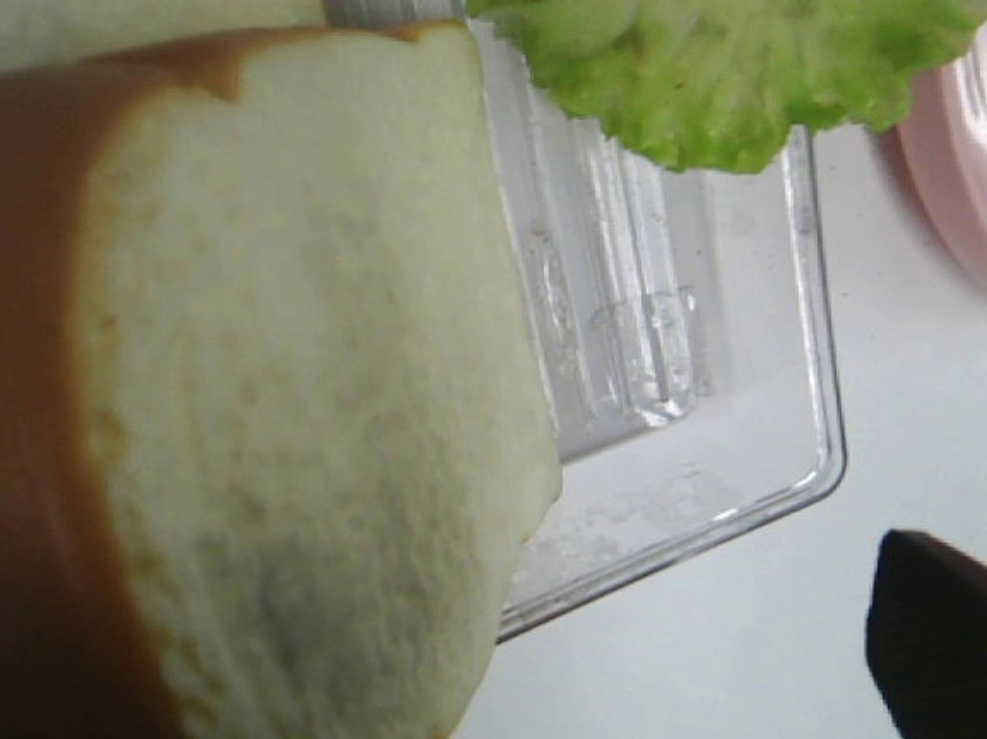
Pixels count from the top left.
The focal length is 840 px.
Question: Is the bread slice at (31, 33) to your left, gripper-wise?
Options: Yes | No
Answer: Yes

